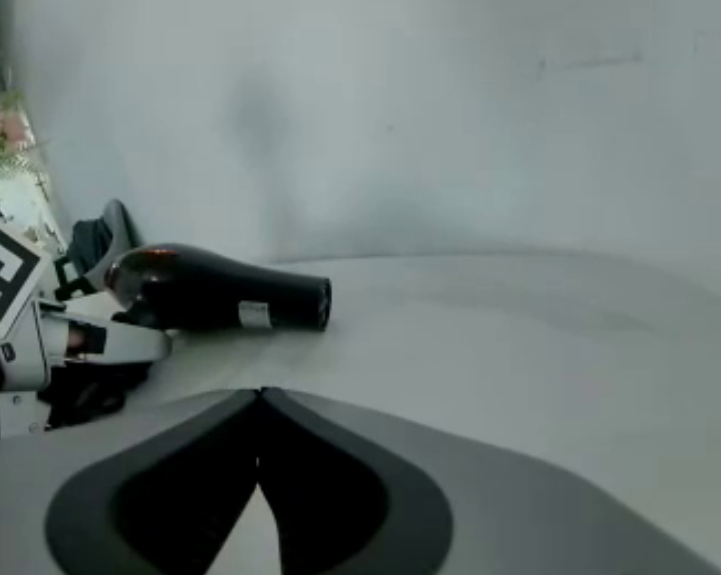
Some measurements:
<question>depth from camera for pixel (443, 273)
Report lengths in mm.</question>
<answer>340mm.</answer>
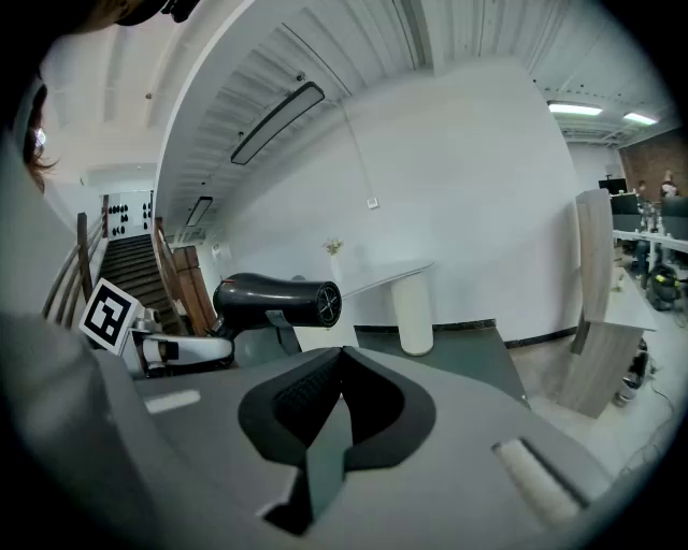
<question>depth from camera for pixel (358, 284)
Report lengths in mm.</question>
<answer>1049mm.</answer>
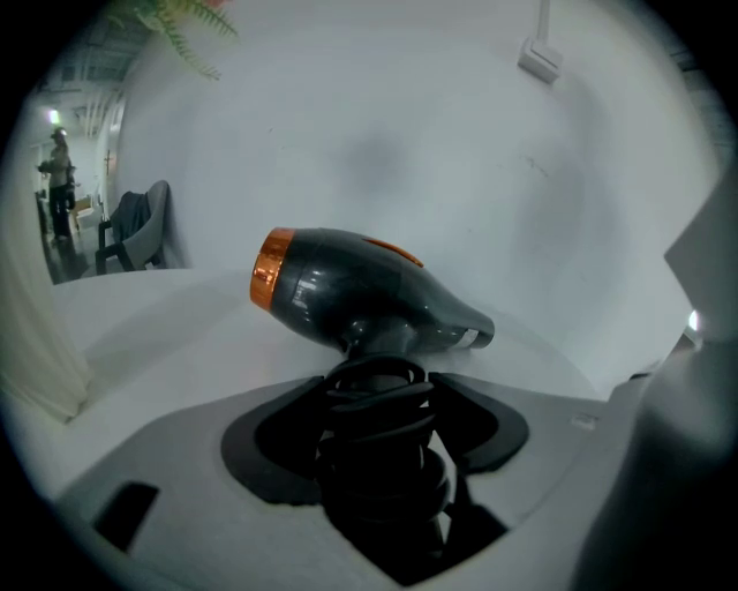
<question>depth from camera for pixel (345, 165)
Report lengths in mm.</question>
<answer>307mm.</answer>
